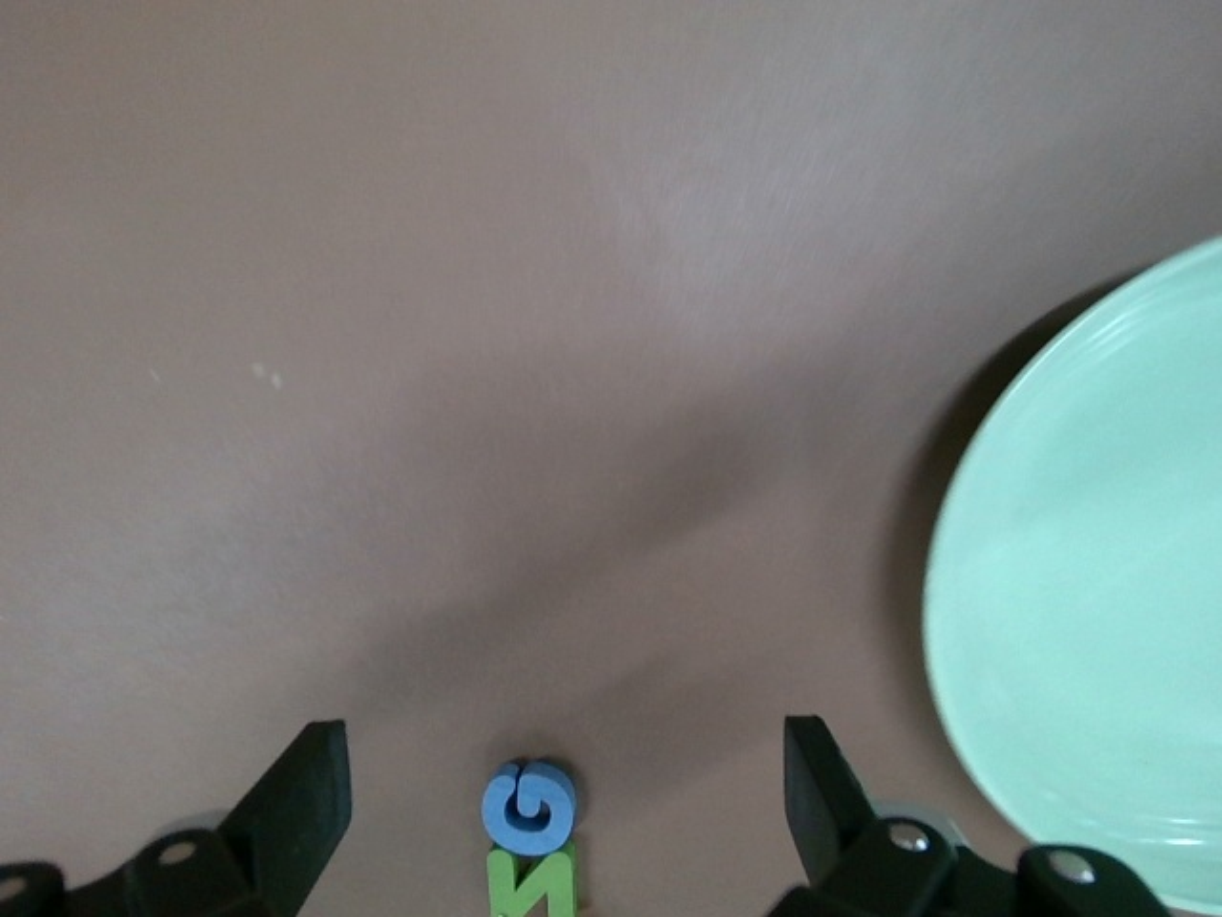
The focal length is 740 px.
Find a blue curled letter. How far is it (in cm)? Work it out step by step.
Position in the image: (527, 803)
Opposite edges: (482, 810), (575, 810)
Apparent span = 575 - 482 = 93 px
Actual span ≈ 3.2 cm
Distance from the camera = focal length * actual span / apparent span = 740 * 3.2 / 93 = 25.5 cm
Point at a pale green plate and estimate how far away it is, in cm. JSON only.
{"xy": [1075, 577], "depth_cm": 22.0}
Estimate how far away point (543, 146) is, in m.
0.212
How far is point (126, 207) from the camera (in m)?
0.224
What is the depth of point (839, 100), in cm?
20.4
